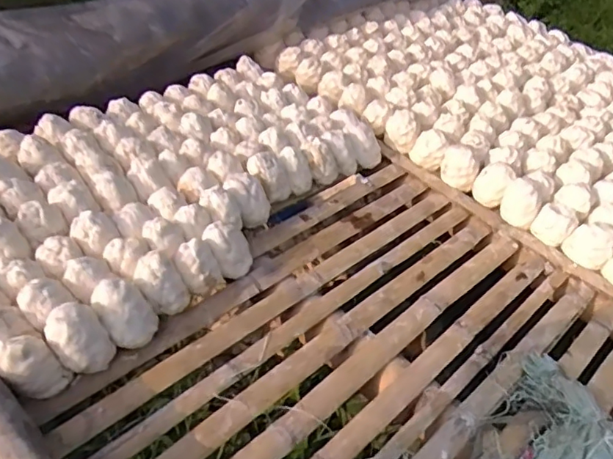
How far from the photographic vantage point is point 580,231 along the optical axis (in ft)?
3.497

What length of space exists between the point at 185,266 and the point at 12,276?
23.0 centimetres

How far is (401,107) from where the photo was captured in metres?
1.270

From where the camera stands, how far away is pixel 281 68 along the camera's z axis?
4.543ft

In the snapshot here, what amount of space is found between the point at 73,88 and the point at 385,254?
0.672m

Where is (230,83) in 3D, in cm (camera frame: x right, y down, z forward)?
(-16.5, -31.6, 120.4)

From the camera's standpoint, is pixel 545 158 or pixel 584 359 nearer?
pixel 584 359

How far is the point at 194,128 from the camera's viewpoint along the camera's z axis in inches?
42.20

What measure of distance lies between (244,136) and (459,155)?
17.85 inches

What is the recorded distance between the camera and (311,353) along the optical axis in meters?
0.834

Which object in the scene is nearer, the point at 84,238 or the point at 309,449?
the point at 309,449

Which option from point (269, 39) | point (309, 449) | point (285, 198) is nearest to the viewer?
point (309, 449)

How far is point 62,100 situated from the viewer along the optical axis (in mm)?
1057

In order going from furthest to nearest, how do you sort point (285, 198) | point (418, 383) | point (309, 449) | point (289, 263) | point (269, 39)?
point (269, 39) > point (285, 198) > point (289, 263) > point (418, 383) > point (309, 449)

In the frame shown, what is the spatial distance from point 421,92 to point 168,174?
692 millimetres

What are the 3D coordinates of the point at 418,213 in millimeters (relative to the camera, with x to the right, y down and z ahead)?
(233, -34, 1135)

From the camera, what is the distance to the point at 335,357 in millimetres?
841

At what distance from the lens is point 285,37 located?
1426 millimetres

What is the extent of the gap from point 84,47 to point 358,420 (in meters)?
0.856

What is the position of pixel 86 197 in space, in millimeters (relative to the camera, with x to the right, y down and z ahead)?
(-345, -50, 881)

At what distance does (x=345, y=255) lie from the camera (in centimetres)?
101.3

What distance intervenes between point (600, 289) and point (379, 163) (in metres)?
0.517
